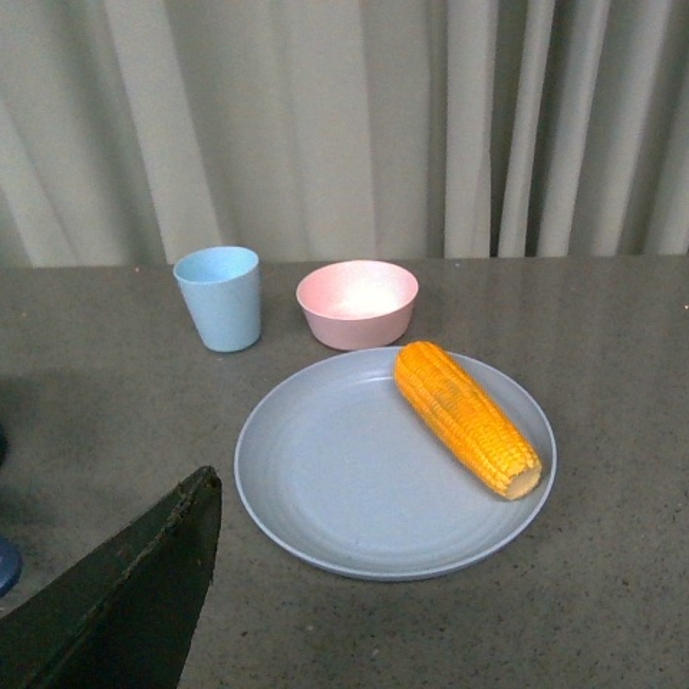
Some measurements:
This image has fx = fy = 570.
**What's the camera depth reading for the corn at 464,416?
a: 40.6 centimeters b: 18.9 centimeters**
a

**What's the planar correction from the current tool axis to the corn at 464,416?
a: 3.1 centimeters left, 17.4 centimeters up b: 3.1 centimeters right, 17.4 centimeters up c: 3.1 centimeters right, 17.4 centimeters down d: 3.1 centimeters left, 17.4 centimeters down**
c

